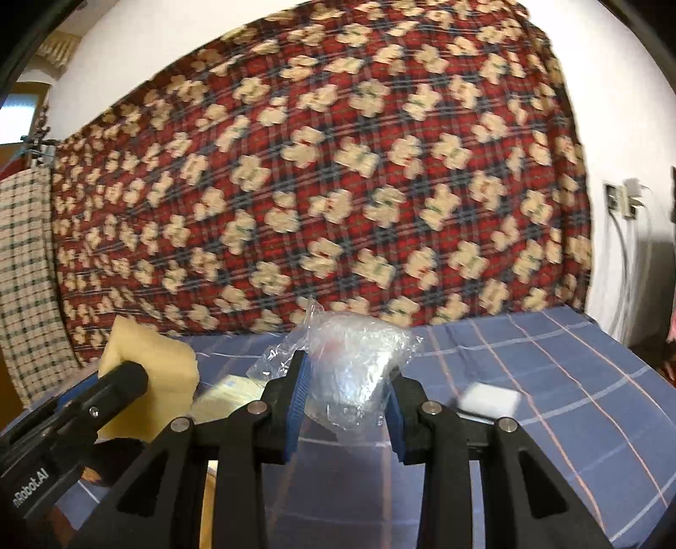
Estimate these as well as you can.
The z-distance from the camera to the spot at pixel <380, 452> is 21.8 centimetres.
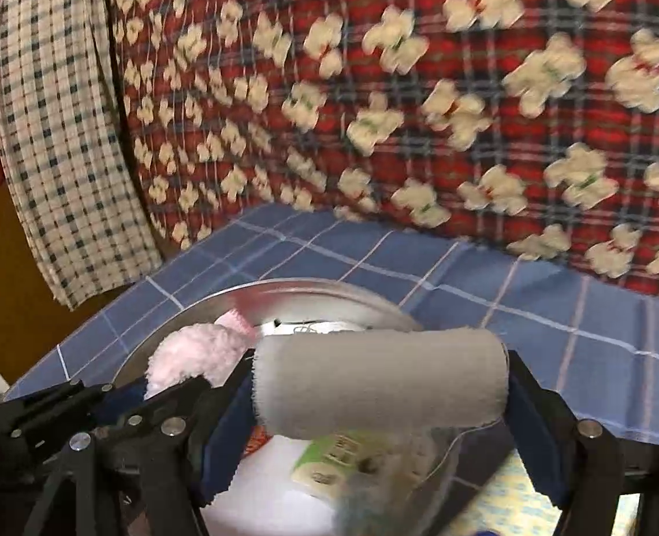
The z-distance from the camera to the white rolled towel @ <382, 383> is 9.5 centimetres.
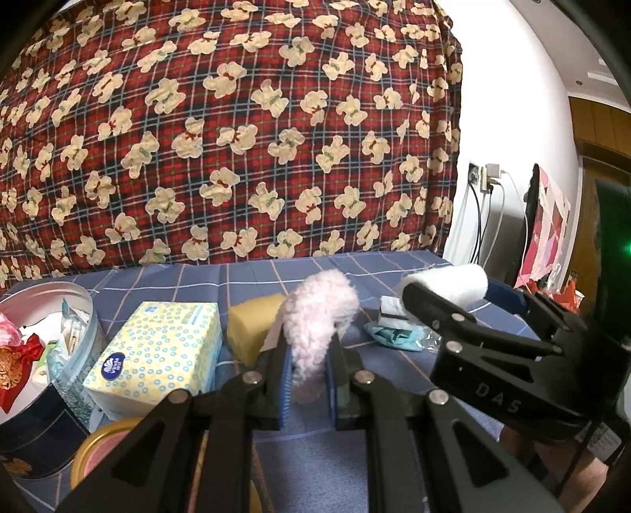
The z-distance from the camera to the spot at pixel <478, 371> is 7.0 centimetres.
